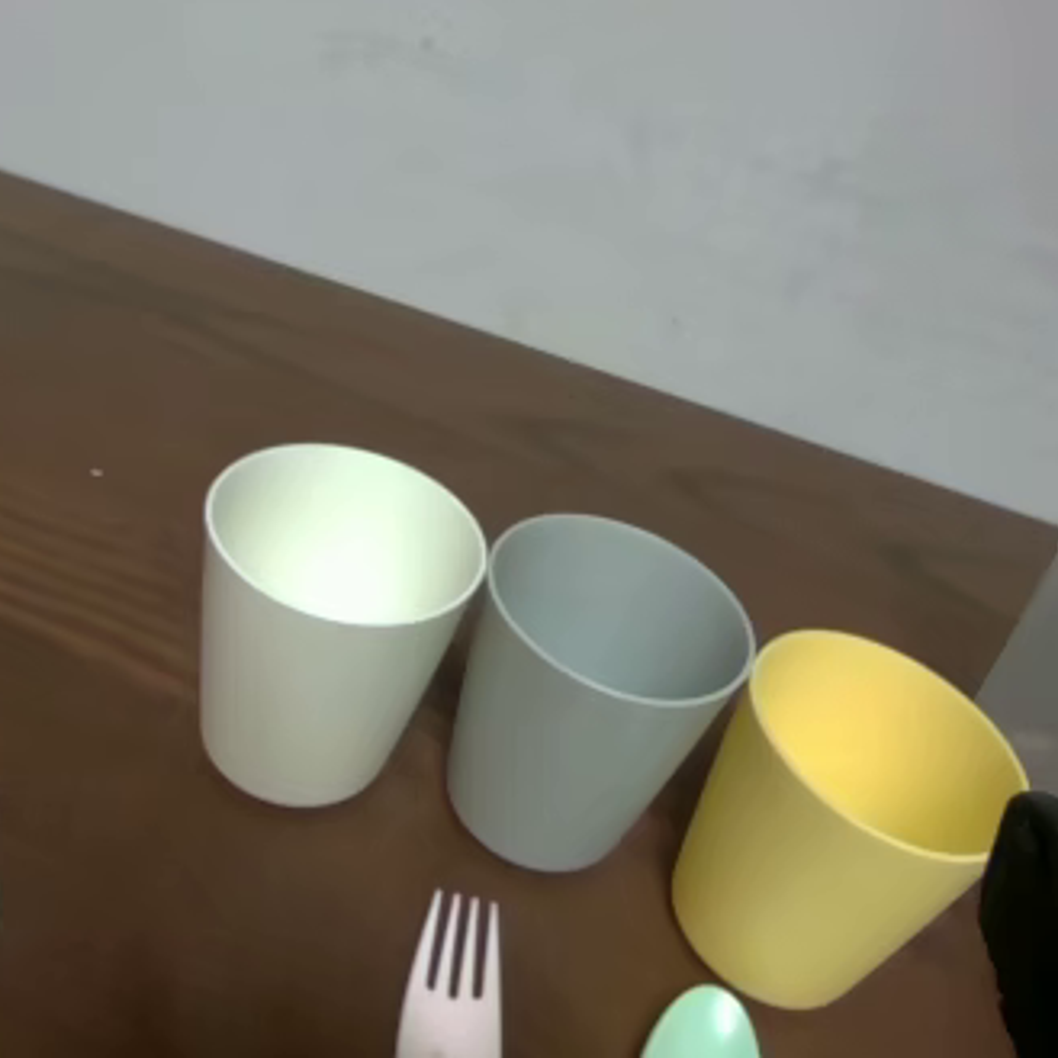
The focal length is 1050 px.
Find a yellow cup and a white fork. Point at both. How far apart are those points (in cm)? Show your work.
Yellow cup: at (783, 885), depth ≈ 26.0 cm
White fork: at (448, 1004), depth ≈ 26.0 cm
Offset in the image plane ≈ 8.9 cm
Depth offset = 26.0 − 26.0 = 0.0 cm
Straight-line distance = √(offset in the image plane² + depth offset²) = √(8.9² + 0.0²) = 8.9 cm
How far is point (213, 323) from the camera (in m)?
0.545
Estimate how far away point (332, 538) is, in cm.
31.7
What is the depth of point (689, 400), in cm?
62.6
